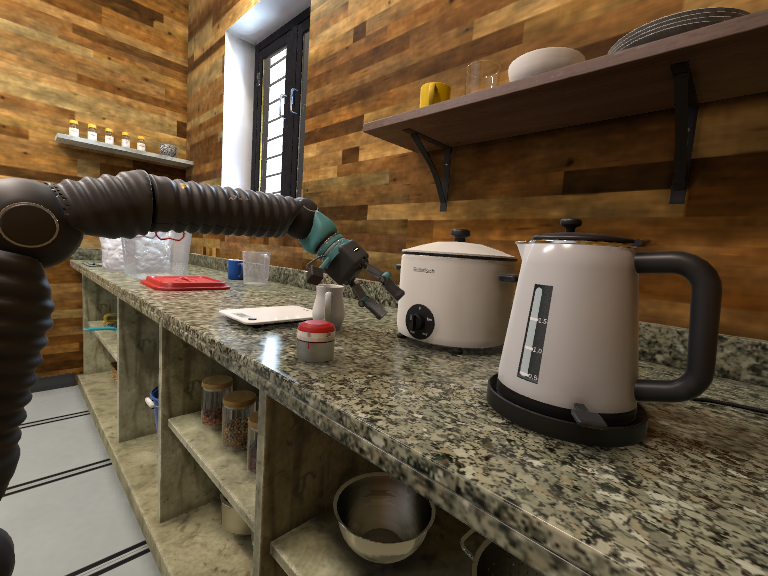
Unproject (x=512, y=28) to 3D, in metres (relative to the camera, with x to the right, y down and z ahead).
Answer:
(0.334, -0.674, 0.948)

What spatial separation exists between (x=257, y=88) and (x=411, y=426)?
98.26 inches

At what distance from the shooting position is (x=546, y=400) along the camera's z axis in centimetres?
40.0

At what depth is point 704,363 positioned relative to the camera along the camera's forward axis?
1.178 ft

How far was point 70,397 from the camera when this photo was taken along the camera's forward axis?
2203 millimetres

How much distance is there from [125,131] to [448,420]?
9.594 feet

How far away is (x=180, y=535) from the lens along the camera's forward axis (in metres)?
1.154

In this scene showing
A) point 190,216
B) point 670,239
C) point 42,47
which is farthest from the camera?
point 42,47

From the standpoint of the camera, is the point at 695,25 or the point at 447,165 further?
the point at 447,165

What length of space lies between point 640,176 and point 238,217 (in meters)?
0.798

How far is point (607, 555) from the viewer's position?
0.237 metres

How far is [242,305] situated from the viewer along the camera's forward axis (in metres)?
1.073

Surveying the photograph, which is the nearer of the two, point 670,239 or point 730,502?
point 730,502

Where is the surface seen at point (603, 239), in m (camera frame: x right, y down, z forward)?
(0.232, -0.051, 0.386)

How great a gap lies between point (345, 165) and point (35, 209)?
3.684 ft

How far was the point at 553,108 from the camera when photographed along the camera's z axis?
0.762m

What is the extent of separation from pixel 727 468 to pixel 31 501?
200.7 cm

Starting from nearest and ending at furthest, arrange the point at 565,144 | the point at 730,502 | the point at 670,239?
the point at 730,502
the point at 670,239
the point at 565,144

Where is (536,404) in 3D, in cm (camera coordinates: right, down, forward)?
(17.0, 13.0, 40.7)

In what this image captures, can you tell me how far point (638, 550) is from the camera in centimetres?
24.3

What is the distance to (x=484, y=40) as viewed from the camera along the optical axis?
1.003 m

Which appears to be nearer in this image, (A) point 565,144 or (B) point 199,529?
(A) point 565,144

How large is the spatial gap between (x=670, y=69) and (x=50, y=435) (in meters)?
2.635
